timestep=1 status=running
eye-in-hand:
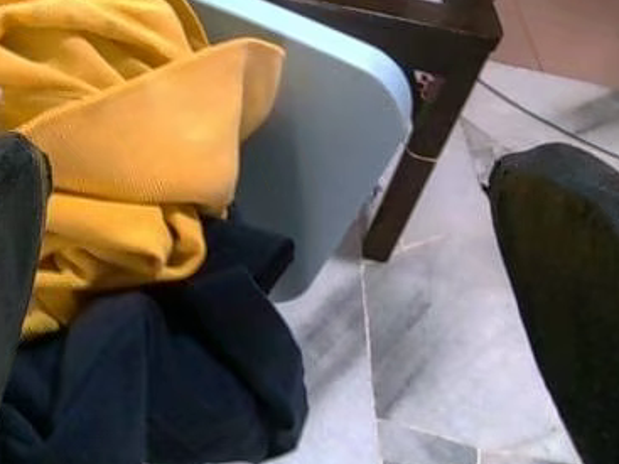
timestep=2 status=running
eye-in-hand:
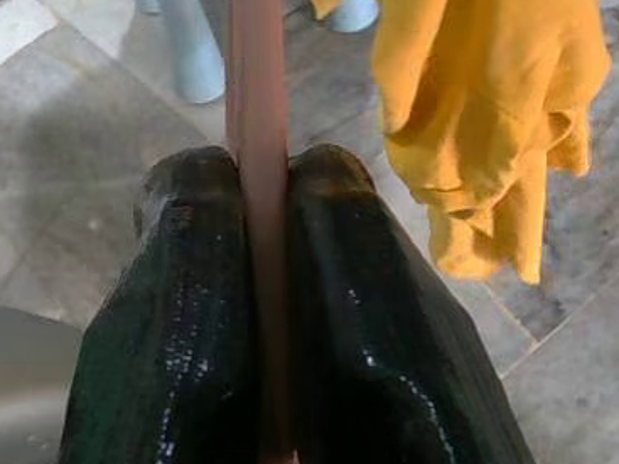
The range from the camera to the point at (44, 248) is 37 in.
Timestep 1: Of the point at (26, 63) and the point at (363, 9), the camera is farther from the point at (363, 9).
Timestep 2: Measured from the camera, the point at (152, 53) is 44 in away.
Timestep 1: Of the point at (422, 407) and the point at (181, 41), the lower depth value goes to the point at (181, 41).
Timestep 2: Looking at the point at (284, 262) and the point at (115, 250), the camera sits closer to the point at (284, 262).
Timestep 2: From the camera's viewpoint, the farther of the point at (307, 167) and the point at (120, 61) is the point at (120, 61).
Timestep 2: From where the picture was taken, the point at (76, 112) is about 42 in away.
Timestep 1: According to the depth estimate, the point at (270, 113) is 14 in from the camera.
